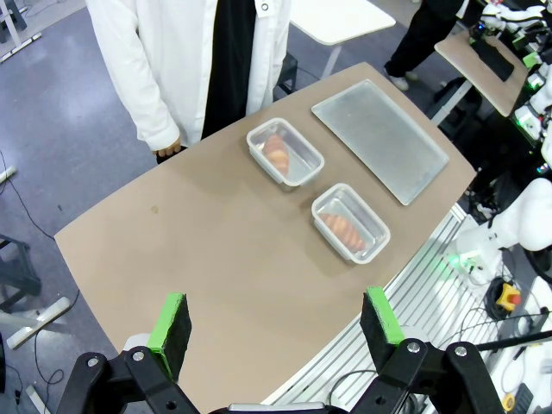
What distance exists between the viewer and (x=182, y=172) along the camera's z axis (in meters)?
0.761

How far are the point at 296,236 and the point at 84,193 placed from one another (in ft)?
4.616

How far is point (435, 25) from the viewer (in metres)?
1.715

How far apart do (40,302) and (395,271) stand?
5.464 feet

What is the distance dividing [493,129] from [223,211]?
2.101 metres

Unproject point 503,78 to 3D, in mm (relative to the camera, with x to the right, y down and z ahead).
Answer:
(1592, -935, 1633)

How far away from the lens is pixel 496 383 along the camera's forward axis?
2.417ft

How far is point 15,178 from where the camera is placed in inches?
58.83

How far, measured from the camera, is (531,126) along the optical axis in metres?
1.440

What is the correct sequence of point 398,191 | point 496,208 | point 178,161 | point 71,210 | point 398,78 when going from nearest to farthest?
point 178,161
point 398,191
point 71,210
point 496,208
point 398,78

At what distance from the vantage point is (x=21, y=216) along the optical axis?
1.418 m

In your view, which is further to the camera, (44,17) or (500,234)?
(44,17)

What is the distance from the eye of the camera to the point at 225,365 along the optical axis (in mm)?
601

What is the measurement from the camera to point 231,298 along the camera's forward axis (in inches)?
26.03

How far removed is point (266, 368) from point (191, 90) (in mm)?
637

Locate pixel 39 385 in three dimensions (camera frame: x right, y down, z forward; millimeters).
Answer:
(-1227, 904, 1097)

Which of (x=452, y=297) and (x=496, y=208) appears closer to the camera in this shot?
(x=452, y=297)

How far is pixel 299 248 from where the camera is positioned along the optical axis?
29.02 inches

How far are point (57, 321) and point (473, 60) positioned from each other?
9.586 feet

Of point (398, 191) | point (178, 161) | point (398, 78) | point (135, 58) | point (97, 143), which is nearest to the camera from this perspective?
point (135, 58)

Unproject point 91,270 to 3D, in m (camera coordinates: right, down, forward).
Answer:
(-0.422, 0.135, 0.625)

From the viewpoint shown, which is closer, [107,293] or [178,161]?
[107,293]

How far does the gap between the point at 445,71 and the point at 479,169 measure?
1.462 meters
